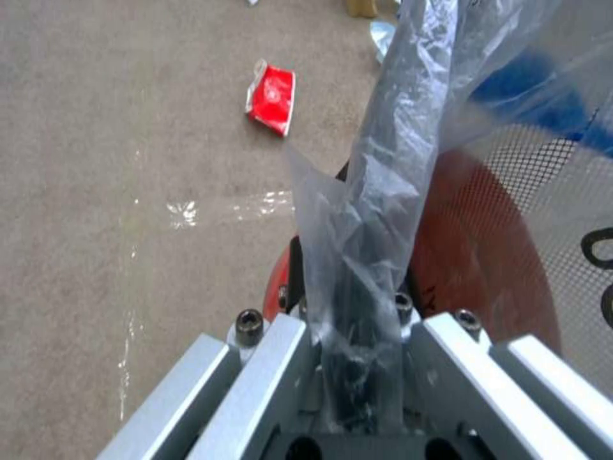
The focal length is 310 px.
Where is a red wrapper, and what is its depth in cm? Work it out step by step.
Location: (271, 96)
Edges: (247, 90), (294, 105)
Size in pixels = sqrt((294 - 247)^2 + (105 - 90)^2) = 49 px
True size: about 10.3 cm
Distance from the camera = focal length * true size / size in pixels = 310 * 10.3 / 49 = 65.2 cm
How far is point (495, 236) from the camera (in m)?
0.214
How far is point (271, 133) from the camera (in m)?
0.670
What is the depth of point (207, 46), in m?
0.747
